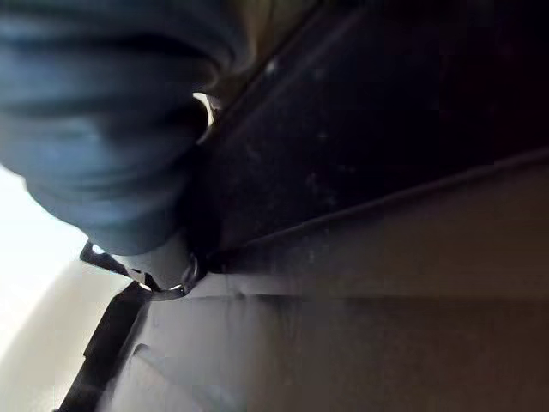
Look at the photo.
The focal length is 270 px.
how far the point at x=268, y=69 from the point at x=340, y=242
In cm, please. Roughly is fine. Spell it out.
Five centimetres
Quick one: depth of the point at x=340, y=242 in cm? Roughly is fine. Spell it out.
Seven centimetres
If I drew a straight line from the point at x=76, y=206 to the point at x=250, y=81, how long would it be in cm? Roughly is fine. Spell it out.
Six centimetres
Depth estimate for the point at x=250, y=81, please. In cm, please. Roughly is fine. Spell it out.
Seven centimetres
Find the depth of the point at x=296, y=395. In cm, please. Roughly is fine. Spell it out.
Seven centimetres
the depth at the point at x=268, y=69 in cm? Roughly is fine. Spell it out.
Seven centimetres
